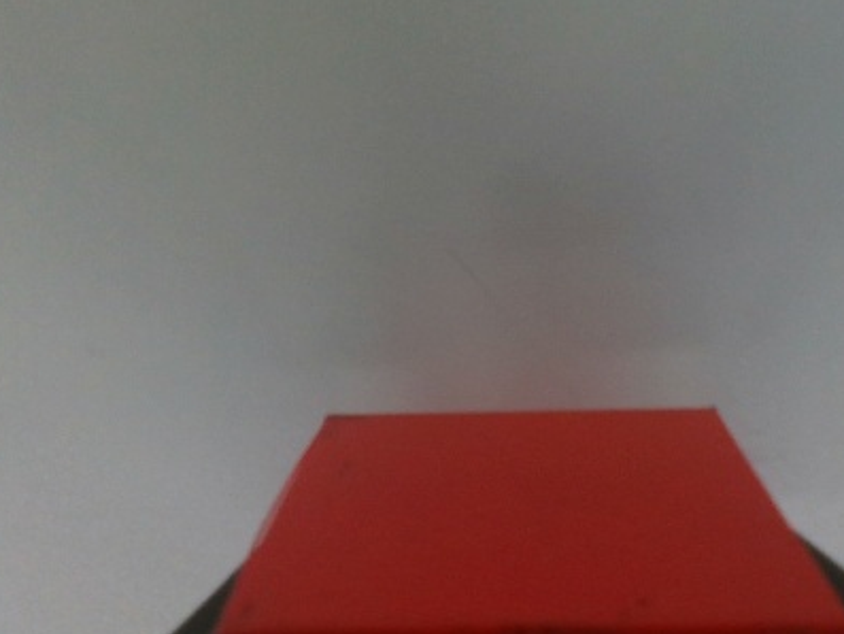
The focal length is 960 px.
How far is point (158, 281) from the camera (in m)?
0.14
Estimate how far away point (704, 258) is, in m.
0.14
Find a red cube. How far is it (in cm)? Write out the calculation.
Pixel: (532, 584)
Edge pixels: (239, 578), (828, 578)
Size in the image = 828 - 239 = 589 px
True size ≈ 5.6 cm
Distance = focal length · true size / size in the image = 960 · 5.6 / 589 = 9.1 cm
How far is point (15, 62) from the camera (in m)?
0.14
